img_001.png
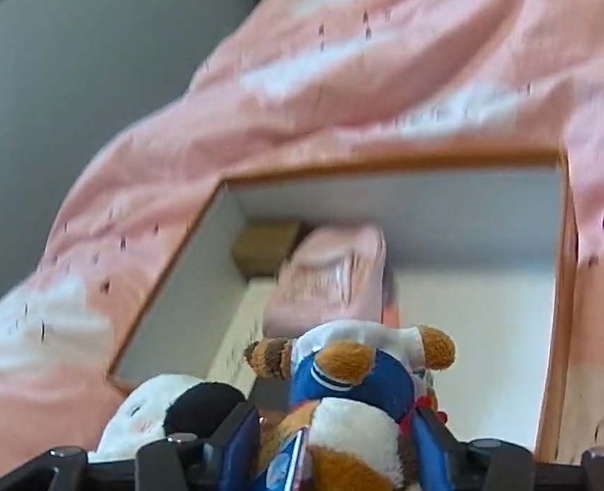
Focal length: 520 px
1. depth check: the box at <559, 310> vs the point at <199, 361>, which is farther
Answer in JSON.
{"result": "point at <199, 361>"}
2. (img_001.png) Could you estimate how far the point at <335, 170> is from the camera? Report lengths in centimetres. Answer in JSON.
{"result_cm": 42.4}
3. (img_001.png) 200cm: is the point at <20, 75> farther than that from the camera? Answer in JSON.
{"result": false}
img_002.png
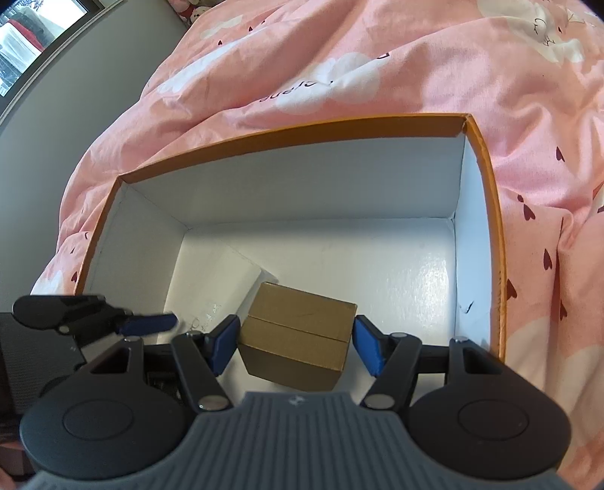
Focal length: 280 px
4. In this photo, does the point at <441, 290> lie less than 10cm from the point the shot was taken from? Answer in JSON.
{"result": false}
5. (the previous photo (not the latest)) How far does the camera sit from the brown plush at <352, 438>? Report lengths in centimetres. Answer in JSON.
{"result_cm": 11.3}
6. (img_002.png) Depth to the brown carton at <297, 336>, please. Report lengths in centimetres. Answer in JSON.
{"result_cm": 12.6}
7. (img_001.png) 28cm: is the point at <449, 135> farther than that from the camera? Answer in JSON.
{"result": true}
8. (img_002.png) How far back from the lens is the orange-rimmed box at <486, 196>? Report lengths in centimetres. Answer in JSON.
{"result_cm": 10.5}
